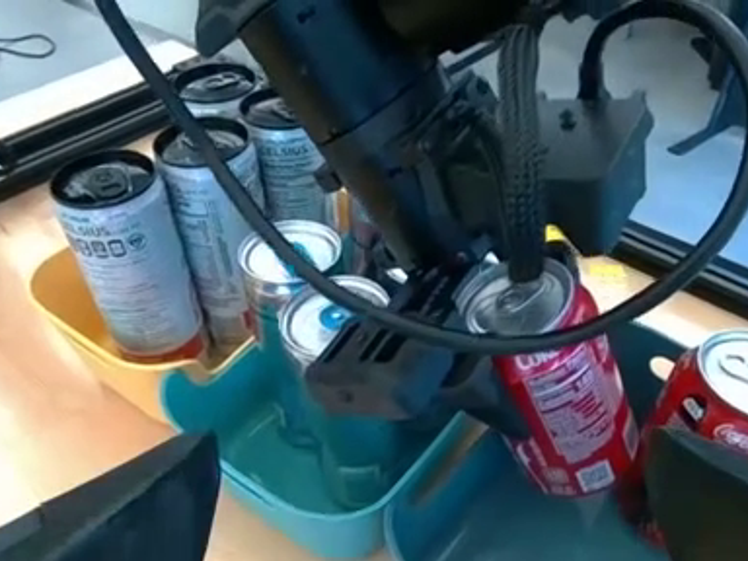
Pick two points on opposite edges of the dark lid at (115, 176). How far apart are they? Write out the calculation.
Actual span ≈ 5.3 cm
Edges: (51, 192), (153, 167)
Span in the image = sqrt((153 - 51)^2 + (192 - 167)^2) = 105 px
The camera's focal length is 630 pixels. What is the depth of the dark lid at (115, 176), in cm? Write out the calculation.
Distance from the camera = focal length * actual span / span in the image = 630 * 5.3 / 105 = 31.8 cm
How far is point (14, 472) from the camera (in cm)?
38.9
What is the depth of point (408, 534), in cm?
31.4
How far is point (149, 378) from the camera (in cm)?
34.9
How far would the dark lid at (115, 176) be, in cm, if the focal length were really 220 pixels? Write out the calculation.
Distance from the camera = focal length * actual span / span in the image = 220 * 5.3 / 105 = 11.1 cm
